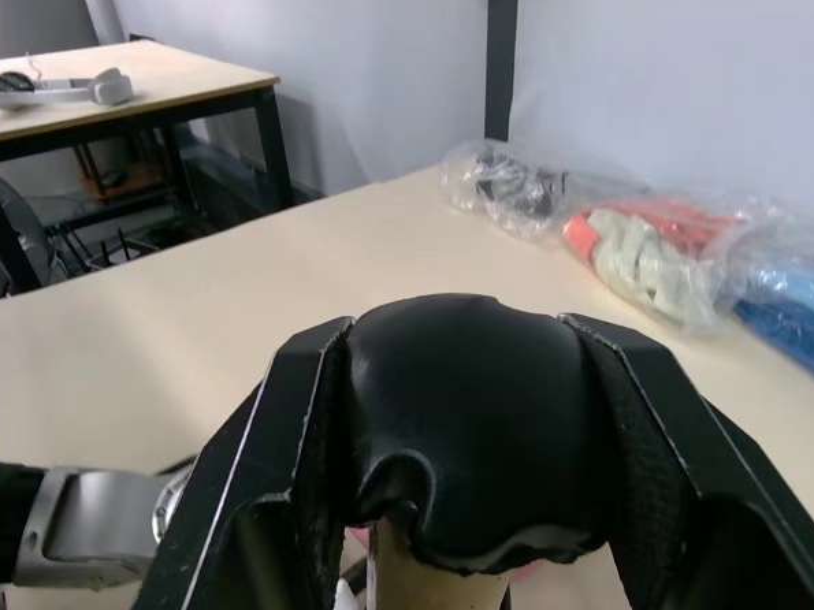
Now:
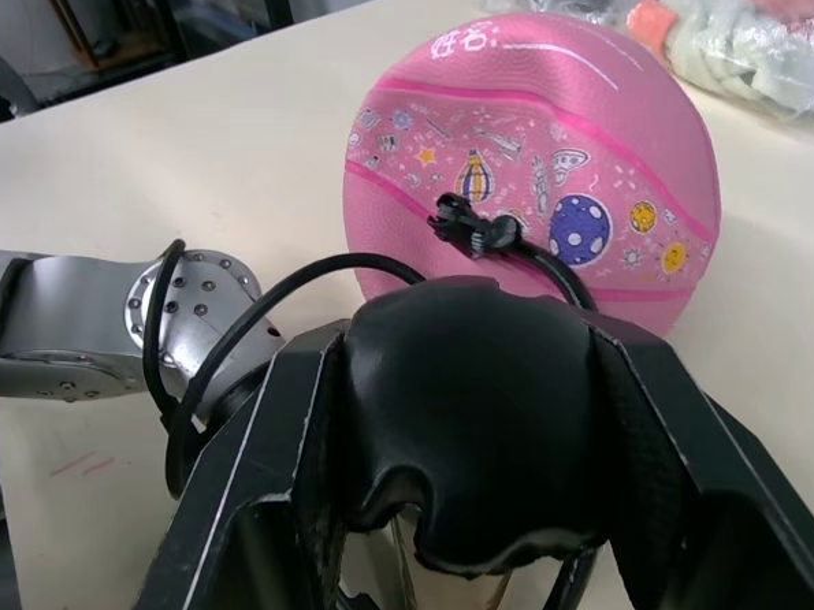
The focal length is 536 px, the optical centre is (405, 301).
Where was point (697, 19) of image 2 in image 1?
[613, 242]
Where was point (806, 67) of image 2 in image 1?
[692, 293]
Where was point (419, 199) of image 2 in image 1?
hidden
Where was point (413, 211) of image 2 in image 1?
hidden
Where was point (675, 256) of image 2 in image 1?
hidden
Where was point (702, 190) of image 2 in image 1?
hidden
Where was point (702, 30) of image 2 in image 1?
[617, 252]
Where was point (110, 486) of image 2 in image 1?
out of view
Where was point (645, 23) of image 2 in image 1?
[576, 237]
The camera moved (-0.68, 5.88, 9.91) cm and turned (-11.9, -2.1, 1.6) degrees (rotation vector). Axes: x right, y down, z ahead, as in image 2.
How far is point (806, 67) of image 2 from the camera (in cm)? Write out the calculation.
Same point in image 1: (692, 293)
Lens distortion: too large to triangulate
Estimated depth ≈ 41.3 cm
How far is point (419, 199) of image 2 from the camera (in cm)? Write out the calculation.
Same point in image 1: hidden, so can't triangulate
Estimated depth ≈ 26.1 cm
